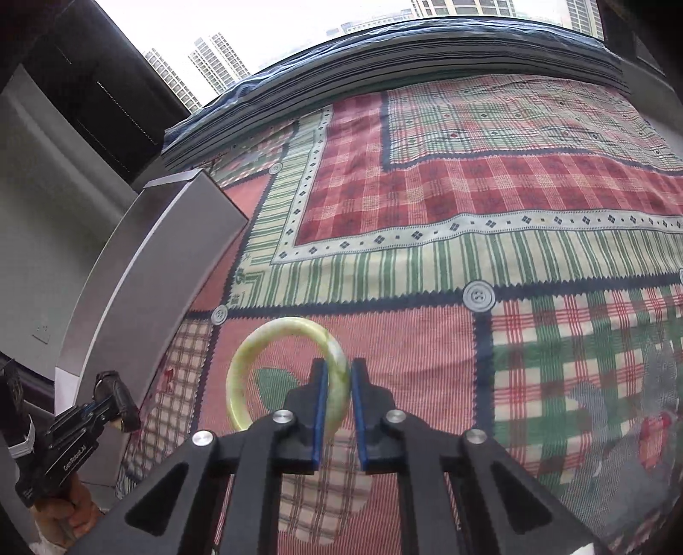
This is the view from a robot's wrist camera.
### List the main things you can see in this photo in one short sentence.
A pale green and yellow ring, a patchwork-patterned cloth, a long whitish-grey box, black gripper jaws, a hand with another black device, and tall buildings in the background are in view.

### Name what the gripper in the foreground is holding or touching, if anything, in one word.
Ring

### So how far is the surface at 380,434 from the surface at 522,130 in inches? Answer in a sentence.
In the real scene, the surface at 380,434 and the surface at 522,130 are separated by 13.8 in, point to point.

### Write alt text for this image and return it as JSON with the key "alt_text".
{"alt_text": "Wrist-camera view of a black gripper at a pale green ring on a colourful patchwork cloth, with tall buildings in the background."}

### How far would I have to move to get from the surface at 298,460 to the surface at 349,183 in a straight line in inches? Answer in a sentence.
The distance separating the surface at 298,460 and the surface at 349,183 is roughly 10.9 in.

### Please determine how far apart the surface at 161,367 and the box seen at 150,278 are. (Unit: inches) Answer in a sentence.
Going straight from the surface at 161,367 to the box seen at 150,278 covers 4.4 in.

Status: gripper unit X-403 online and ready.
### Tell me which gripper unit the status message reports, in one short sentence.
The status message reports gripper unit X-403.

